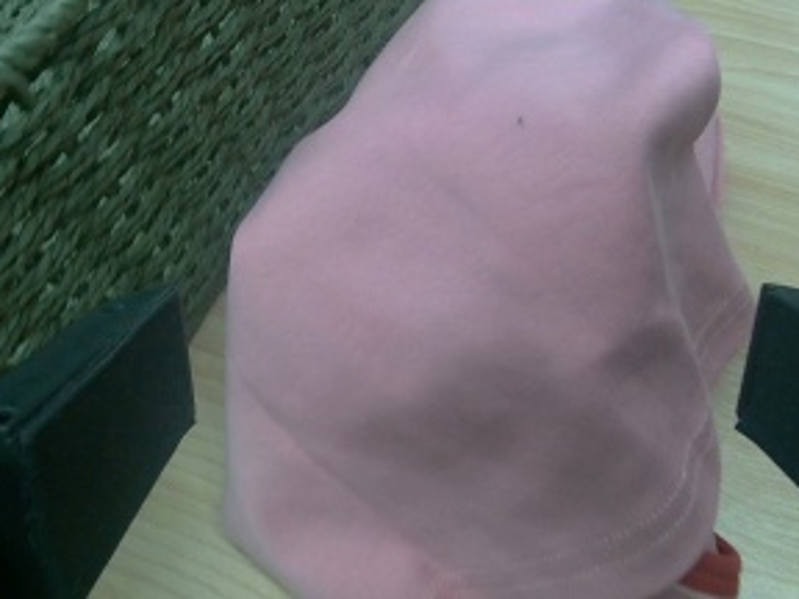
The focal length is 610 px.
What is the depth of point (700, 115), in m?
0.139
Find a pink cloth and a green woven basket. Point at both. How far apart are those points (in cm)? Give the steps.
Pink cloth: at (492, 300), depth ≈ 13.2 cm
Green woven basket: at (84, 79), depth ≈ 13.4 cm
Difference in the image plane ≈ 10.3 cm
Depth difference = 13.4 - 13.2 = 0.2 cm
Straight-line distance = √(difference in the image plane² + depth difference²) = √(10.3² + 0.2²) = 10.3 cm
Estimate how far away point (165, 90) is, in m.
0.158
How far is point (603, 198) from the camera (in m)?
0.128
